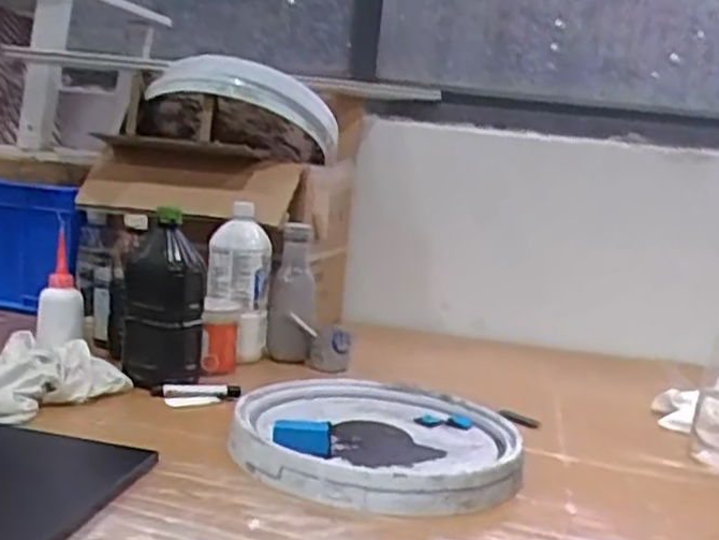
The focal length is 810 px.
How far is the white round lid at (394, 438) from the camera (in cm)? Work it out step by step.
Opposite edges: (230, 420), (524, 468)
Real size ~ 31.5 cm
Size in the image = sqrt((524 - 230)**2 + (468 - 420)**2) = 298 px
Depth = focal length * real size / size in the image = 810 * 31.5 / 298 = 85.6 cm
